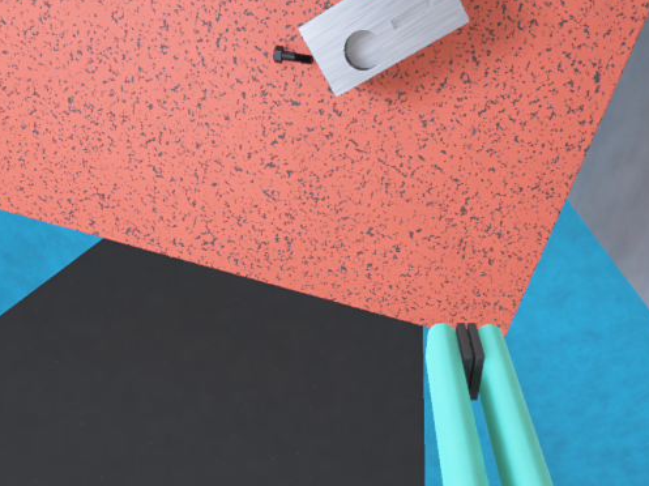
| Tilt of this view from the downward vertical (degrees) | 26° |
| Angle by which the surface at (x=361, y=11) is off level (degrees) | 0° |
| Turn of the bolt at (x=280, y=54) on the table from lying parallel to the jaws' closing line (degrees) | 8° |
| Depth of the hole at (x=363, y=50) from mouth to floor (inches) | 0.7 inches |
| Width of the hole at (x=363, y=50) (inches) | 1.1 inches |
